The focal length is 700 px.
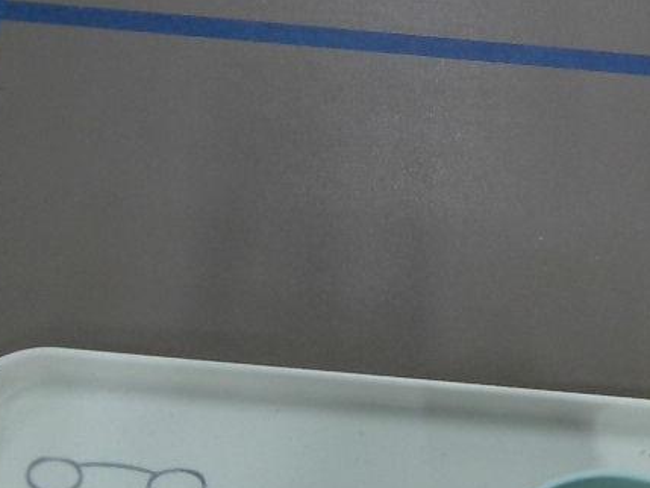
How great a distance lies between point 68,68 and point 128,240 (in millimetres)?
82

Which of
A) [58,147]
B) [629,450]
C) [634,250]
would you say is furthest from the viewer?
[58,147]

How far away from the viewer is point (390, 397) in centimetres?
24.8

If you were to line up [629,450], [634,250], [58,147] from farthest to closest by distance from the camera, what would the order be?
[58,147], [634,250], [629,450]

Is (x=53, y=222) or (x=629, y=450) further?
(x=53, y=222)

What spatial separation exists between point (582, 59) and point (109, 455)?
246 mm

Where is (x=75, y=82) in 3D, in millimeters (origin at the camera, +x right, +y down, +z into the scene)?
(-103, -67, 302)

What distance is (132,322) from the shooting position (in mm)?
267

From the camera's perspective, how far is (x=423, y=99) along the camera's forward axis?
29.4 centimetres

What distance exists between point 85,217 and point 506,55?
7.35 inches

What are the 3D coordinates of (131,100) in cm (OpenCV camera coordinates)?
(-7.9, -5.9, 29.8)

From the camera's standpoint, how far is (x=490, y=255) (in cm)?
27.0

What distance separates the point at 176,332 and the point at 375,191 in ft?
0.307

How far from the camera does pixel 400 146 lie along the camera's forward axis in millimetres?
287

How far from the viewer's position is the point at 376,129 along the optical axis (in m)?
0.290

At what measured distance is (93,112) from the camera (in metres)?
0.297

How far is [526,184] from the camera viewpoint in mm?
279

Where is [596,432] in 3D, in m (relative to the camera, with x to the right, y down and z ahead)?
(0.097, 0.068, 0.242)

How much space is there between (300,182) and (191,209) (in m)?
0.044

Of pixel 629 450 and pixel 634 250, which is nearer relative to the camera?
pixel 629 450

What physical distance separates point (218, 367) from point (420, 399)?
73mm

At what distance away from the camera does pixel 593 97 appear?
11.47 inches

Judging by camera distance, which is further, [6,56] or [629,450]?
[6,56]
